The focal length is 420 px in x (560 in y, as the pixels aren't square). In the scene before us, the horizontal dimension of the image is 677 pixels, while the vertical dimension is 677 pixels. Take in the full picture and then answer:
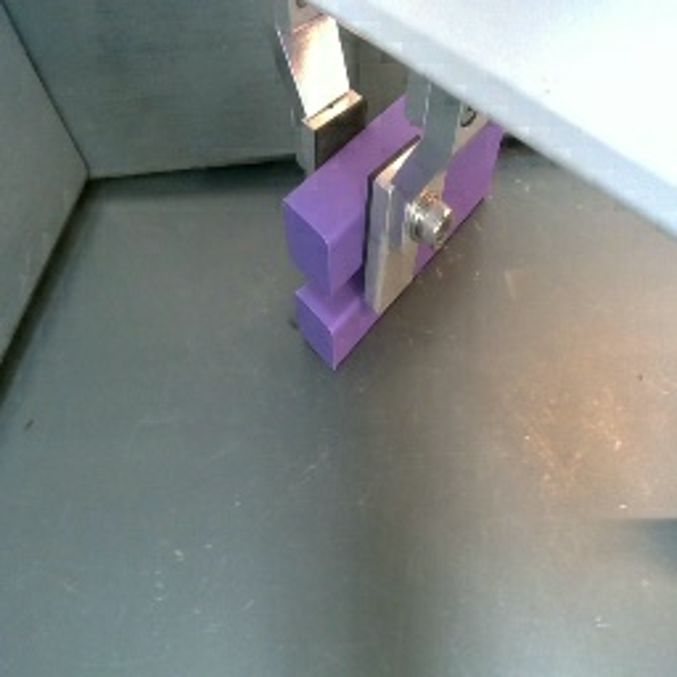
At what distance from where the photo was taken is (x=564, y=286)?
0.164 m

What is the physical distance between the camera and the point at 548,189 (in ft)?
0.629

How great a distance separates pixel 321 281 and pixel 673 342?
0.128 m

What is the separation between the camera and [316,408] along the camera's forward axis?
0.151 metres

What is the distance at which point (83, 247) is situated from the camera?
0.678 feet

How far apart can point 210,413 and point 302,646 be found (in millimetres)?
69

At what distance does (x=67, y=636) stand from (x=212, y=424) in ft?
0.208

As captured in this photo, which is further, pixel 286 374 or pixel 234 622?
pixel 286 374

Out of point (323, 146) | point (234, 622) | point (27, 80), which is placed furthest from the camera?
point (27, 80)

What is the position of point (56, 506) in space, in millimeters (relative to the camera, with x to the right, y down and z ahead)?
(-95, 43, 143)

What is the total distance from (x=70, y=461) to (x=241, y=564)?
7.4 cm

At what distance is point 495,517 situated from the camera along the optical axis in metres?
0.126

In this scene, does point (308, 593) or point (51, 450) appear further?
point (51, 450)

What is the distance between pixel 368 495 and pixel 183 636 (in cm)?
6.3

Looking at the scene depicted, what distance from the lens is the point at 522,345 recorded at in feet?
0.505

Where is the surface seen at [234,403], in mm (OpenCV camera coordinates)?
(-36, 17, 155)

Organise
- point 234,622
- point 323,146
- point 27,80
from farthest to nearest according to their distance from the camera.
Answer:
point 27,80
point 323,146
point 234,622

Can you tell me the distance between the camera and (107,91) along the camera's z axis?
214 millimetres

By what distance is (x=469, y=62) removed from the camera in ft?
0.218

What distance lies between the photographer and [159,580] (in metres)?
0.128

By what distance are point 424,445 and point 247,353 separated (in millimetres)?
73

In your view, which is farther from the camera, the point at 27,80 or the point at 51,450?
the point at 27,80

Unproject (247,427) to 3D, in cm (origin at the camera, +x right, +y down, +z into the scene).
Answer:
(-3.0, 2.3, 15.0)
